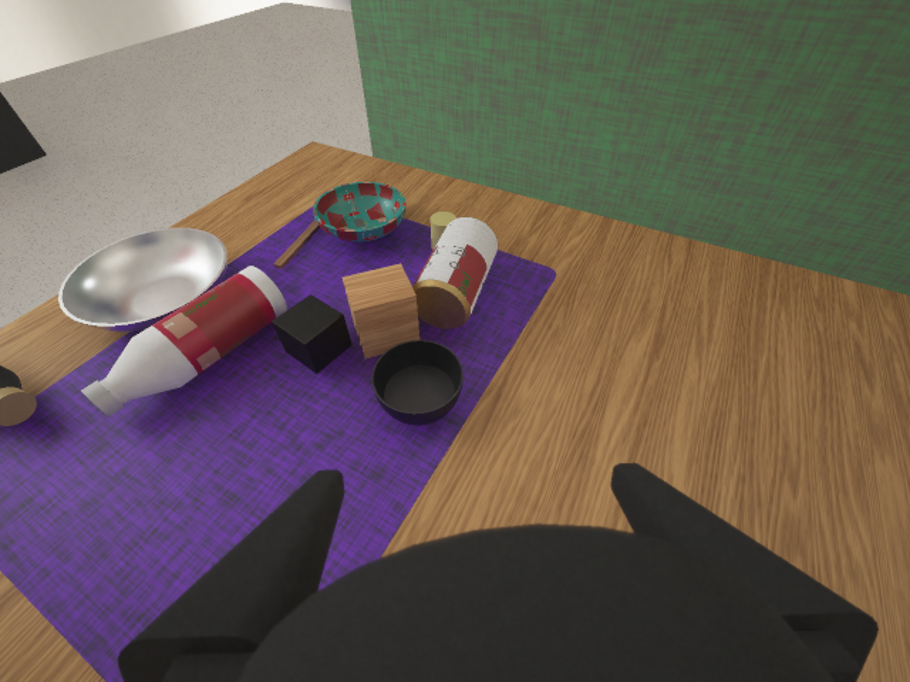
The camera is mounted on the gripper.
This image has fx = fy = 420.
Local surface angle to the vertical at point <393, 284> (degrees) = 90
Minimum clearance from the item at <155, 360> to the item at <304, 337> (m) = 0.030
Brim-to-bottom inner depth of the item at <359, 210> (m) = 0.030
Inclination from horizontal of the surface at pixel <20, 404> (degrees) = 90
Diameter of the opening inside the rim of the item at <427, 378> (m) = 0.078
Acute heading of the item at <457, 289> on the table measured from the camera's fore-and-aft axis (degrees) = 17
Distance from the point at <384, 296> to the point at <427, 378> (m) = 0.088
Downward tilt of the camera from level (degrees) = 49
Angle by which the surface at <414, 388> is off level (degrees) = 0
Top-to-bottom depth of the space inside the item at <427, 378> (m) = 0.029
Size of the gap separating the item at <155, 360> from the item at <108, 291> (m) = 0.007
